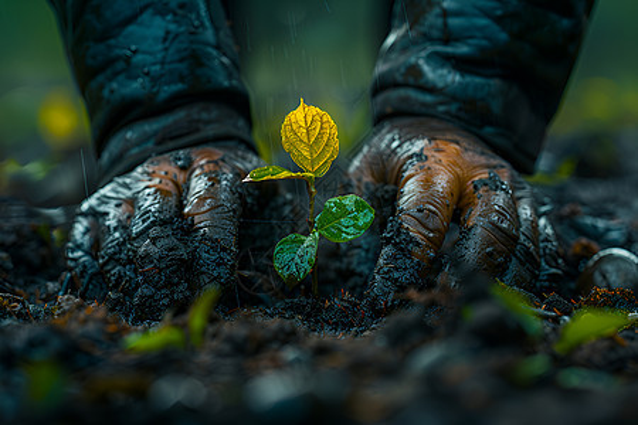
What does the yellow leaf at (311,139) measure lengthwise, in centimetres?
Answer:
around 4.3 centimetres
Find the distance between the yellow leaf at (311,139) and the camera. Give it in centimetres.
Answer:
It's about 37.8 centimetres away.
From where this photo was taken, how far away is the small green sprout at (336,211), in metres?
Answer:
Depth: 0.373 metres.
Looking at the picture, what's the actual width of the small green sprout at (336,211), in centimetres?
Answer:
6.5 centimetres or so.
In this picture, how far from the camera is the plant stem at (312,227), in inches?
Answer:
About 15.3 inches.
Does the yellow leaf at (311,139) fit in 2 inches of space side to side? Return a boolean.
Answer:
true
